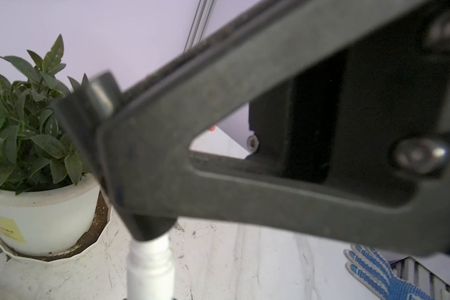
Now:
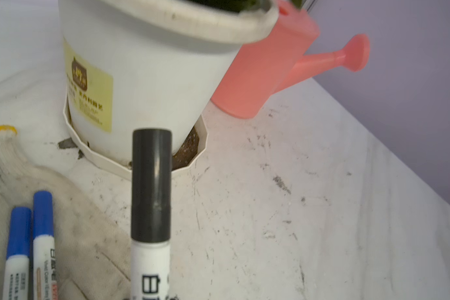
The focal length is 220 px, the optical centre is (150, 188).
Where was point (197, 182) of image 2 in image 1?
[109, 247]
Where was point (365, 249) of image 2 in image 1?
[240, 258]
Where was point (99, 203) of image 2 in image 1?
[28, 294]
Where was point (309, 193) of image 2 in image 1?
[199, 225]
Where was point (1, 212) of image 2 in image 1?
out of view
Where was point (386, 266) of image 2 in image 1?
[255, 266]
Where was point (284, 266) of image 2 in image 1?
[179, 294]
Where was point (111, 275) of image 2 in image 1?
out of view
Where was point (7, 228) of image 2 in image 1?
out of view
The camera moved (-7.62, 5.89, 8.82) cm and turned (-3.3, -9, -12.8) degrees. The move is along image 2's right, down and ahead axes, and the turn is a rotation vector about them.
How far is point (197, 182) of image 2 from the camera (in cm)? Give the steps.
Same point in image 1: (109, 247)
Lens distortion: small
Corrected for the turn = (109, 247) rotated by (3.3, 9, 12.8) degrees = (134, 226)
Disparity in x = 134 - 197 = -63 px
Pixels from centre = 134 - 150 = -16 px
Depth = (focal length * move right - pixels from centre * move ahead) / disparity = (220 * (-7.62) - (-16) * 8.82) / (-63) = (-1676.4 - (-141.12)) / (-63) = -1535.28 / (-63) = 24.4 cm
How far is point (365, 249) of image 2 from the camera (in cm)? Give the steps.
Same point in image 1: (240, 258)
Lens distortion: small
Corrected for the turn = (240, 258) rotated by (3.3, 9, 12.8) degrees = (263, 272)
Disparity in x = 263 - 365 = -102 px
Pixels from centre = 263 - 150 = 113 px
Depth = (focal length * move right - pixels from centre * move ahead) / disparity = (220 * (-7.62) - 113 * 8.82) / (-102) = (-1676.4 - 996.66) / (-102) = -2673.06 / (-102) = 26.2 cm
